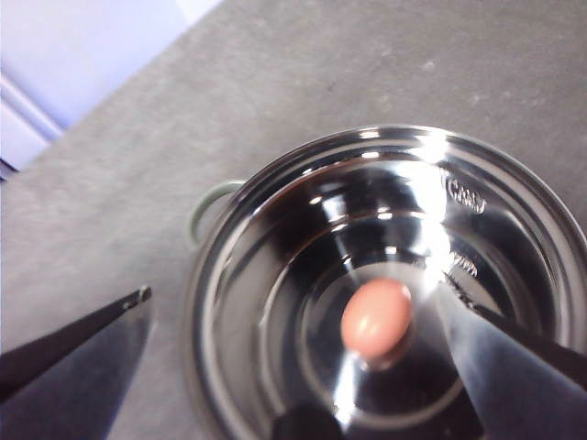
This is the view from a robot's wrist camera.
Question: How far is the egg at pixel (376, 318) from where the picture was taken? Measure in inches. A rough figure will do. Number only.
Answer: 11

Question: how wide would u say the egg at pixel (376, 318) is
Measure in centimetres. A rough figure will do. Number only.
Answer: 4

